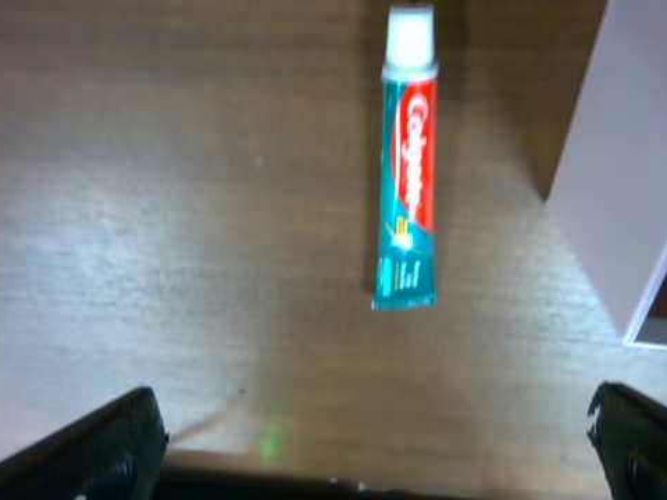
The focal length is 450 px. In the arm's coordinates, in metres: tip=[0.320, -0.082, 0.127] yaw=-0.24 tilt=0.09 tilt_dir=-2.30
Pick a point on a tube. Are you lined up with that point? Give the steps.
Tube: at (406, 174)
Where the gripper would land: (394, 188)
Gap right in the picture ~ 0.005 m
Gap up in the picture ~ 0.007 m
Picture right, in the arm's axes = (cos(yaw), sin(yaw)) = (cos(-0.24), sin(-0.24)) = (0.971, -0.238)
Picture up, in the arm's axes = (-sin(yaw), cos(yaw)) = (0.238, 0.971)
Move = gap right * picture right + gap up * picture up = 0.005 * (0.971, -0.238) + 0.007 * (0.238, 0.971) = (0.007, 0.006) m
Goal = tip + move = (0.320, -0.082) + (0.007, 0.006) = (0.327, -0.076) m
Length of the move = sqrt(0.007**2 + 0.006**2) = 0.009 m
Lined up (within 0.02 m)? 0.009 < 0.02, so yes
